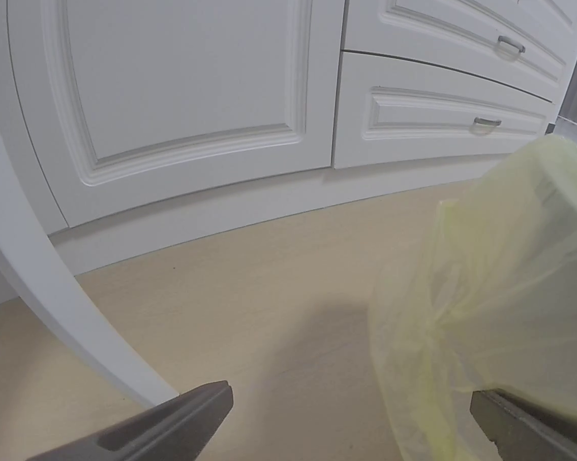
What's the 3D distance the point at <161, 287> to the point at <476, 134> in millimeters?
689

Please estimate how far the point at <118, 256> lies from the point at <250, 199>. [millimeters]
225

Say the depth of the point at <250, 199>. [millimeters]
424

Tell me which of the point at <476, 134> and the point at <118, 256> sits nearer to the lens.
point at <118, 256>

